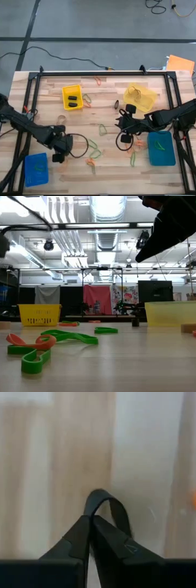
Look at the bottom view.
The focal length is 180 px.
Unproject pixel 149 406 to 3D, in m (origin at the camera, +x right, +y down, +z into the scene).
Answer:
(0.034, -0.056, 0.124)

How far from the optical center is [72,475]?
0.414 feet

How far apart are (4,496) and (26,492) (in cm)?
1.7

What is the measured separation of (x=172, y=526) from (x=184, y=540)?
0.050ft

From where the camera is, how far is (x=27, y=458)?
0.121 metres

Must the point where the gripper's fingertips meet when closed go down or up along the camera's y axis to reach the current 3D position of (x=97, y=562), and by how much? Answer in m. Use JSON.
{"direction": "down", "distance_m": 0.017}

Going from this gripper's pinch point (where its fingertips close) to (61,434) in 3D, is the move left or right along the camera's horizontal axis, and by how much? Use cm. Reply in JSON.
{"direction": "left", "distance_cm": 2.1}

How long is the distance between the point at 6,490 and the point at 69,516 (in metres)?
0.051

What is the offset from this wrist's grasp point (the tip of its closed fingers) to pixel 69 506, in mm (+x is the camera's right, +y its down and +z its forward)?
(-16, -8, 20)

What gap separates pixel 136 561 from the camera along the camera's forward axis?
0.057 meters

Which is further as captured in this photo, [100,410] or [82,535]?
[100,410]

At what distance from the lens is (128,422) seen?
4.89 inches

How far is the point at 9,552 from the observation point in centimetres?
13.1

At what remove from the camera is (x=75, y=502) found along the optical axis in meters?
0.130

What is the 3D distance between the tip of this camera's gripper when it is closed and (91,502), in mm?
21

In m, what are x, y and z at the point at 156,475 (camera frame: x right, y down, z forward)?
(0.041, -0.010, 0.132)

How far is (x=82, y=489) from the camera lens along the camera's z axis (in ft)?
0.422

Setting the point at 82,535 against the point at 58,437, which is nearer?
the point at 82,535

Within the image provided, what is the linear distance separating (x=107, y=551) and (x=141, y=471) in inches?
2.94

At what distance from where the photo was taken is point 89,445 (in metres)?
0.124

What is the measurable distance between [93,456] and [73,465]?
0.016m

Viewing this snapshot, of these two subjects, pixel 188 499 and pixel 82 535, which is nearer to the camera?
pixel 82 535

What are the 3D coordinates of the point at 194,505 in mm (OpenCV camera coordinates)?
(70, 12, 138)

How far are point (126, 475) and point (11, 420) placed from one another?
0.090 metres

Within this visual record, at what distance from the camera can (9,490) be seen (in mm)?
123
